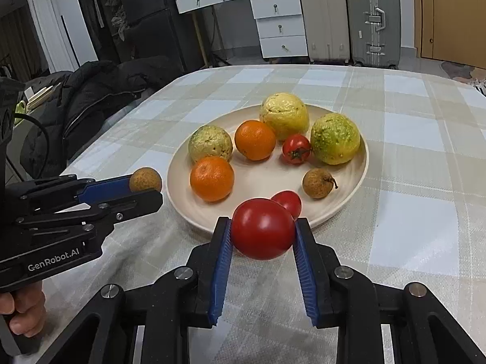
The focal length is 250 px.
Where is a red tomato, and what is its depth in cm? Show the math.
Pixel: (262, 227)
Edge pixels: (230, 229), (295, 229)
Size in the image = 295 − 230 = 65 px
True size ≈ 2.9 cm
Depth = focal length × true size / size in the image = 250 × 2.9 / 65 = 11.2 cm
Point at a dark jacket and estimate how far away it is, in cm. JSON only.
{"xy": [96, 96], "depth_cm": 63.9}
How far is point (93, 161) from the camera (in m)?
0.342
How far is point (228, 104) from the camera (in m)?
0.392
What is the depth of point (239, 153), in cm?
27.7
